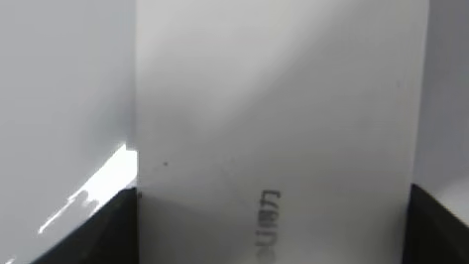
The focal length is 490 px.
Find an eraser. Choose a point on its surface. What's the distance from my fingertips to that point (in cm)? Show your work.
Where the fingertips would meet: pixel (266, 219), depth ≈ 12.1 cm
Eraser: pixel (279, 95), depth ≈ 10.9 cm
Forward = object depth − fingertip depth = 10.9 − 12.1 = -1.2 cm
Right of the fingertips ≈ 0.3 cm
Down from the fingertips ≈ -3.0 cm
Straight-line distance = √(forward² + right² + down²) = √((-1.2)² + 0.3² + (-3.0)²) = 3.2 cm
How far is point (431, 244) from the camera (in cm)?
9.2
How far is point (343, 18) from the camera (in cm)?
10.6
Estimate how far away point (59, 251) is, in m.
0.088
